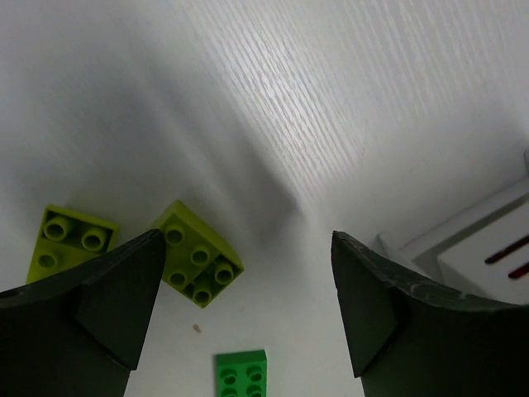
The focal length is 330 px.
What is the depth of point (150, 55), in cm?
14.6
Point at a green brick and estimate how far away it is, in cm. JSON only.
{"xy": [241, 371], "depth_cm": 20.1}
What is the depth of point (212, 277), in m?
0.164
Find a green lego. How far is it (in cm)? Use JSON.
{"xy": [72, 237], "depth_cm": 14.9}
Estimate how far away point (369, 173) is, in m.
0.180
